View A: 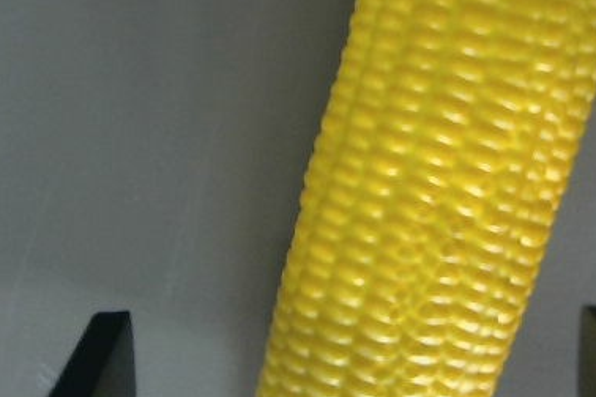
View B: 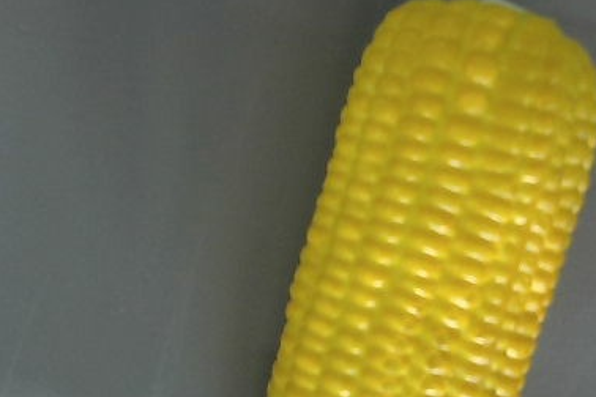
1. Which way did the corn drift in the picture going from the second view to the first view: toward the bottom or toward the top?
Toward the top.
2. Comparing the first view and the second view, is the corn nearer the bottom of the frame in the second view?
Yes.
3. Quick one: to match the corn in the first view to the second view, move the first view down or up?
Down.
